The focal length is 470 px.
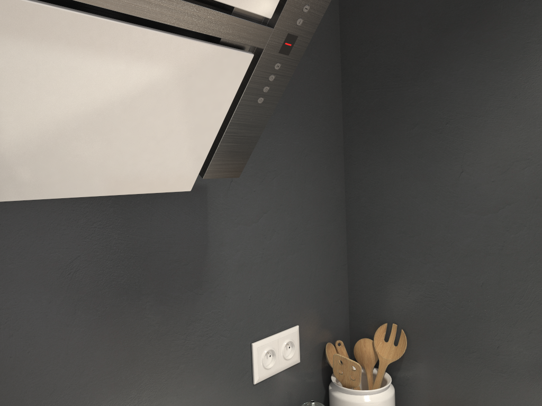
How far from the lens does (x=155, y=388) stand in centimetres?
78

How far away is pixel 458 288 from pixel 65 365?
0.78m

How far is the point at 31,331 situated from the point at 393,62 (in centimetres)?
90

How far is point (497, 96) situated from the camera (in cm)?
93

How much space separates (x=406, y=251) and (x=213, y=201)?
488 millimetres

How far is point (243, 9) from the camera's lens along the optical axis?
574 mm

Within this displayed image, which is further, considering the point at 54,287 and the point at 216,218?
the point at 216,218

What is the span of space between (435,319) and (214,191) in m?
0.58

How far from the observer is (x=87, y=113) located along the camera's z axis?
0.54 m

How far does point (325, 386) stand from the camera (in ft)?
3.73

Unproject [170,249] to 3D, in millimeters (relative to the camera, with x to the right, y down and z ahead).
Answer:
(-173, 80, 804)

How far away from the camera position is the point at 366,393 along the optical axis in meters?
1.03

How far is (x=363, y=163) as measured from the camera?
115cm

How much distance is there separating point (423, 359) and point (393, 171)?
1.44 ft

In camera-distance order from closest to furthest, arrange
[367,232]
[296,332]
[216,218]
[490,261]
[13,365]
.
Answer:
[13,365]
[216,218]
[490,261]
[296,332]
[367,232]

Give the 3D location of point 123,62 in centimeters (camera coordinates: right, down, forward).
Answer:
(-16, -16, 52)

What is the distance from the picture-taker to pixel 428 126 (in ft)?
3.39

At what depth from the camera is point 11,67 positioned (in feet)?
1.49

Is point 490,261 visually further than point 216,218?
Yes

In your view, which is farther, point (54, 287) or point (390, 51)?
point (390, 51)

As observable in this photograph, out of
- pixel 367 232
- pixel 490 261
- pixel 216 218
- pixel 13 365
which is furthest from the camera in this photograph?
pixel 367 232

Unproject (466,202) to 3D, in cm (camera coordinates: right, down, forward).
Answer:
(41, 0, 99)

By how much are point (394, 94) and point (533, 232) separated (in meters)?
0.42
